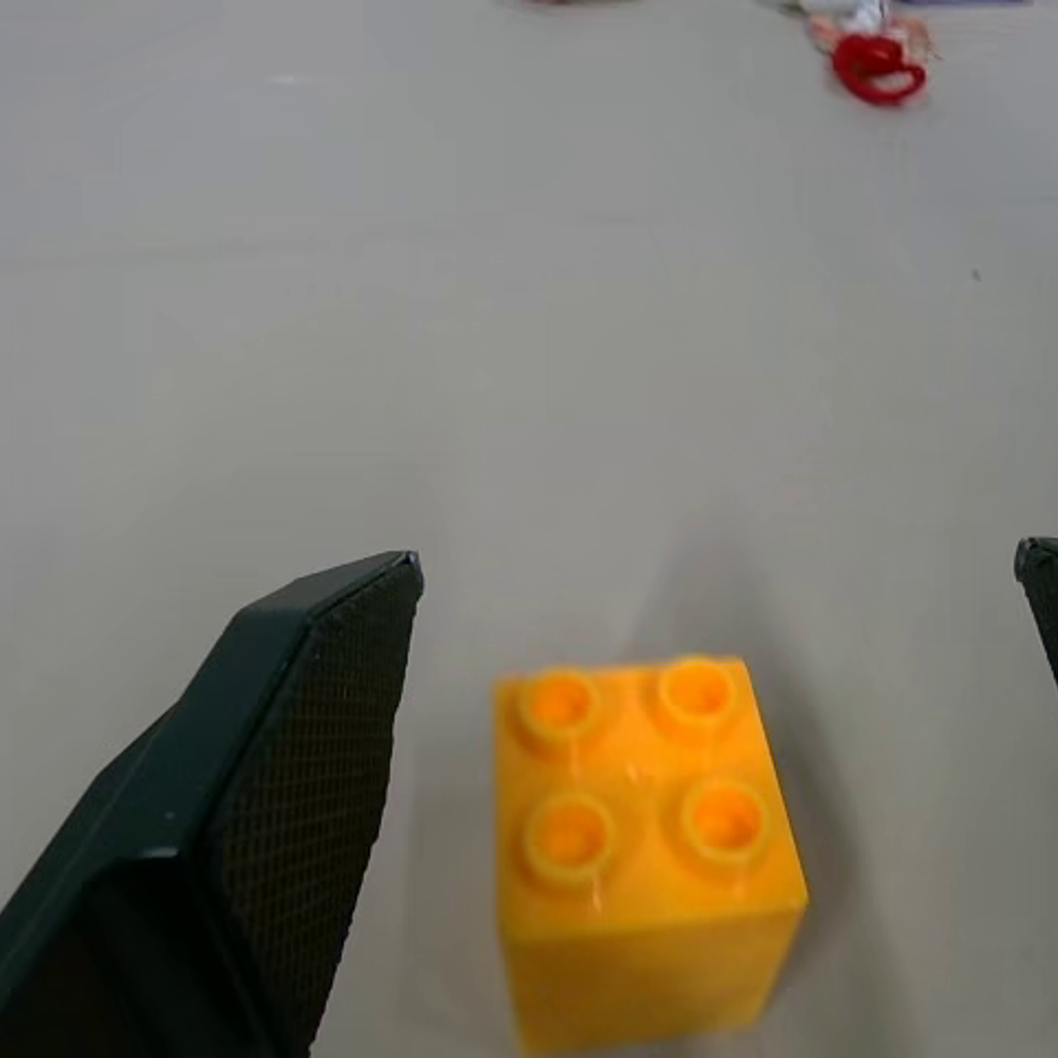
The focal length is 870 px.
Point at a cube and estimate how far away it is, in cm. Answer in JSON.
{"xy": [642, 847], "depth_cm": 9.7}
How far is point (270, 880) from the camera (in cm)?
6.2
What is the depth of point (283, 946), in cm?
6.3
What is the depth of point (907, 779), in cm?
13.6
